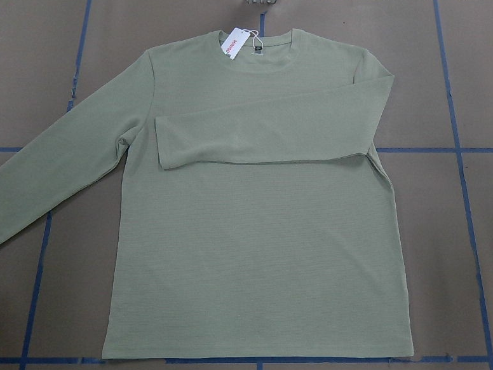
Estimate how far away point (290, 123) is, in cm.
91.5
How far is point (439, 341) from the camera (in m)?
0.77
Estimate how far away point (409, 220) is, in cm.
85.2
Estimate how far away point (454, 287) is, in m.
0.80
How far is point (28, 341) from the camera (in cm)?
76.4
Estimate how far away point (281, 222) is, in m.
0.84
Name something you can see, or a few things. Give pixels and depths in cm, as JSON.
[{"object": "olive green long-sleeve shirt", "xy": [297, 158], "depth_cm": 88.8}, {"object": "white hang tag", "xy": [236, 40], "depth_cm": 98.4}]
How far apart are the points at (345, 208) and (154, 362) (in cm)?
44.0
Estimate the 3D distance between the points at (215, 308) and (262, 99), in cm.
43.8
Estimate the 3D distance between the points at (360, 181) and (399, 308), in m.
0.25
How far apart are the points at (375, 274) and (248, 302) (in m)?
0.23
